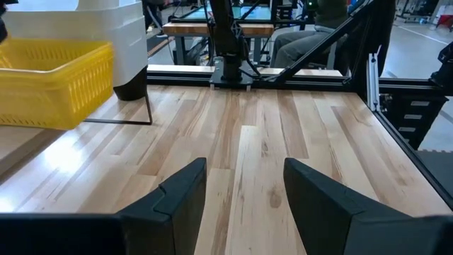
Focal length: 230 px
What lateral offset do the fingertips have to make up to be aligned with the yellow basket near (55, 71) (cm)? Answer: left: 17.4
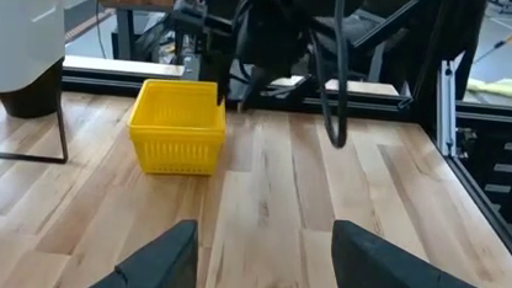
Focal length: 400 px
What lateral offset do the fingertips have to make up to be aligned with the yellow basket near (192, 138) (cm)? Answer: left: 6.1
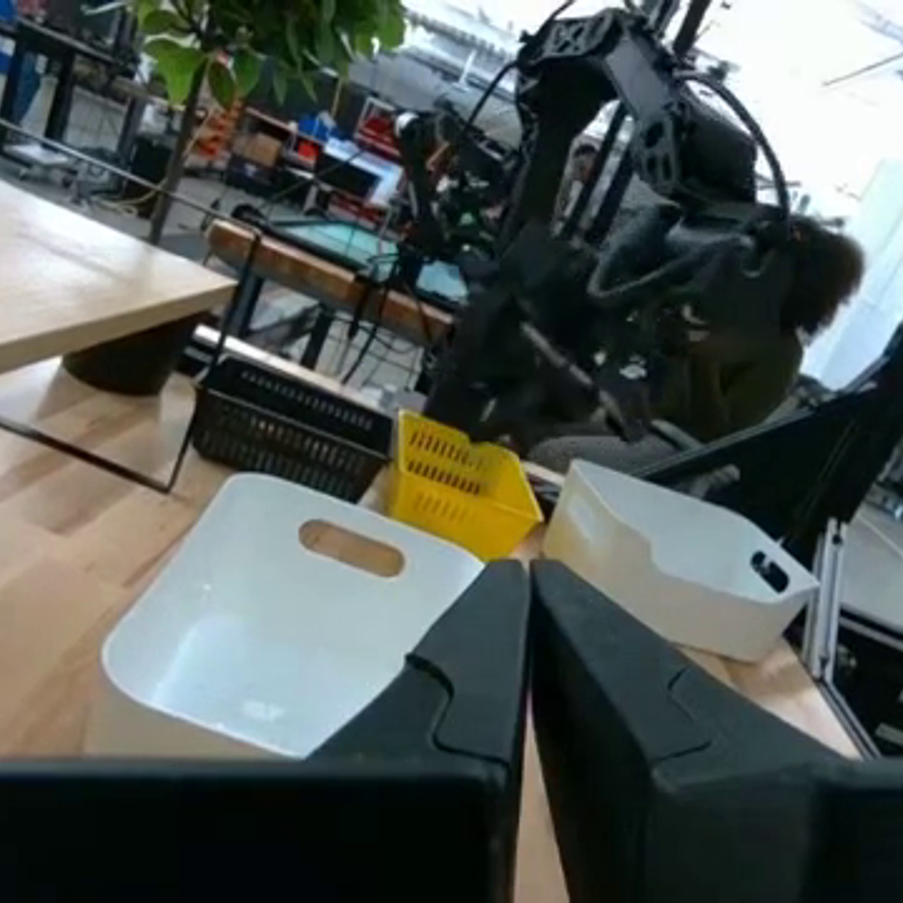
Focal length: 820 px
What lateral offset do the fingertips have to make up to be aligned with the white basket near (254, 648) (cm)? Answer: left: 12.0
